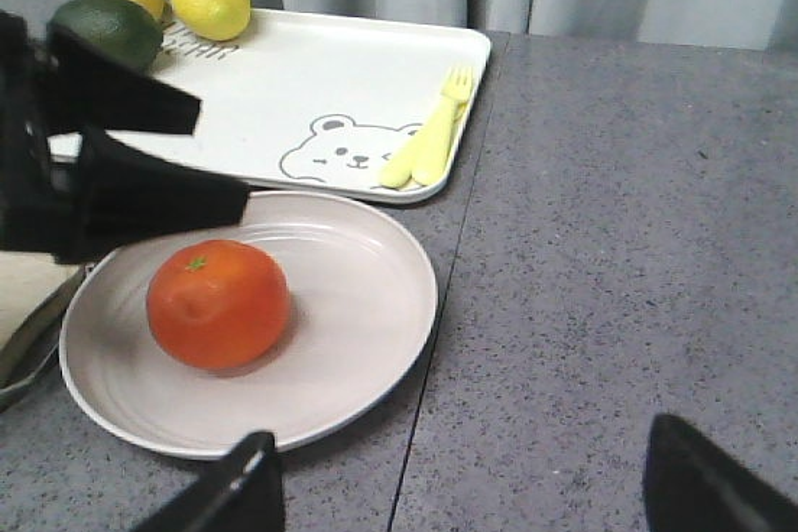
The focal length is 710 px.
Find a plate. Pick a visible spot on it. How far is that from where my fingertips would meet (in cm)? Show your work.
Where the fingertips would meet: pixel (476, 476), depth ~ 11.7 cm
Plate: pixel (362, 279), depth ~ 43.6 cm
Ahead = object depth - fingertip depth = 43.6 - 11.7 = 31.9 cm
Right of the fingertips ~ -6.2 cm
Down from the fingertips ~ -3.3 cm
Total distance = sqrt(ahead**2 + right**2 + down**2) = sqrt(31.9**2 + (-6.2)**2 + (-3.3)**2) = 32.7 cm
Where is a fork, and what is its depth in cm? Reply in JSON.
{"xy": [428, 166], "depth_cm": 51.1}
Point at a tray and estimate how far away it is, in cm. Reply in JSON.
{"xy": [312, 91], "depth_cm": 60.5}
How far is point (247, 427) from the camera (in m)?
0.36
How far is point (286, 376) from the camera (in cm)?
38.4
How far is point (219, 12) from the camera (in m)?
0.63
